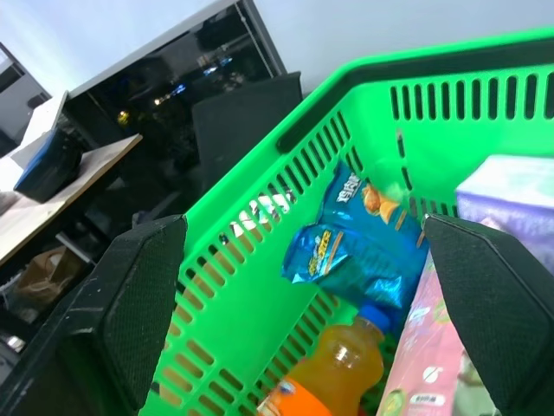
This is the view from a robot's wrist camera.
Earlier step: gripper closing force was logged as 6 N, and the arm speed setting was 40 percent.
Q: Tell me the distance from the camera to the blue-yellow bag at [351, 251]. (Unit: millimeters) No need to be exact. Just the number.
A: 293
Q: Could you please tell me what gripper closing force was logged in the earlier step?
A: 6 N
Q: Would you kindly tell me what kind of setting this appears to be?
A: An indoor room, possibly an office or lab
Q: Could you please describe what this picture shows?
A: Two dark gripper fingers reach into a slotted green plastic basket holding a shiny blue snack bag, a bottle of orange drink, a pink package and a pale purple and white package, with a desk and dark furniture behind.
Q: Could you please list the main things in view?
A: Green basket, blue snack bag, orange drink bottle, pink package, pale purple and white package, black gripper fingers, desk
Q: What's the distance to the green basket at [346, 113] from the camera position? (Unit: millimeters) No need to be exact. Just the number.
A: 349
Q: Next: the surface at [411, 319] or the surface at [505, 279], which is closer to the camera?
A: surface at [505, 279]
